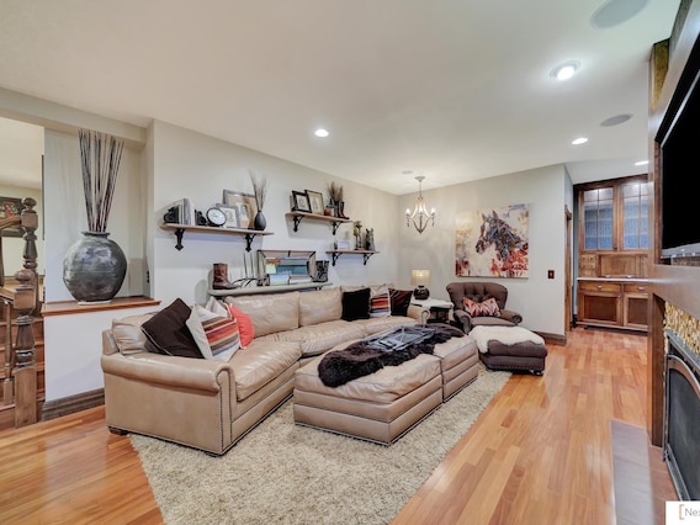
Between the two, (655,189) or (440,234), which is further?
(440,234)

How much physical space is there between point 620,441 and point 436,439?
1.15m

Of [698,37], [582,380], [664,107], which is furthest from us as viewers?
[582,380]

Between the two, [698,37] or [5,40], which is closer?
[698,37]

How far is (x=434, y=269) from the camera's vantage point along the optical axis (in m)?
5.73

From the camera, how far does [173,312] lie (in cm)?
245

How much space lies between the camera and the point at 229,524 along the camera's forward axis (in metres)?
1.45

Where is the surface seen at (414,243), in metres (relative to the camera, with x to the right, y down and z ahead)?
(1.28, -0.37, 6.03)

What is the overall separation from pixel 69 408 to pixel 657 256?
172 inches

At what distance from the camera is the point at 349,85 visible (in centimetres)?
243

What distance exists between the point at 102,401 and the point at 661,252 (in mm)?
4277

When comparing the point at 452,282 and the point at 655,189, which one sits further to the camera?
the point at 452,282

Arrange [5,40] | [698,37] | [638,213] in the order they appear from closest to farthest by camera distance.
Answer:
[698,37] < [5,40] < [638,213]

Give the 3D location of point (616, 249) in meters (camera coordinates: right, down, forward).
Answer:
(4.65, -0.23, 5.21)

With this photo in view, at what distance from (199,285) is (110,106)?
181 centimetres

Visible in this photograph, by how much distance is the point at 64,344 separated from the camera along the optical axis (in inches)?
104

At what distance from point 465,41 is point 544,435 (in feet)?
8.75

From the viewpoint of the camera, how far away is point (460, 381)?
110 inches

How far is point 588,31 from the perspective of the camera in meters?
1.80

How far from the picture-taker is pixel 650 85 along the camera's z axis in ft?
6.64

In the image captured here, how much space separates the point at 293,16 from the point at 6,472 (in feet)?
10.2

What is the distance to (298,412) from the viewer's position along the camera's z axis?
2273 mm

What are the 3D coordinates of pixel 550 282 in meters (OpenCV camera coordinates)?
(2.96, 0.30, 4.45)
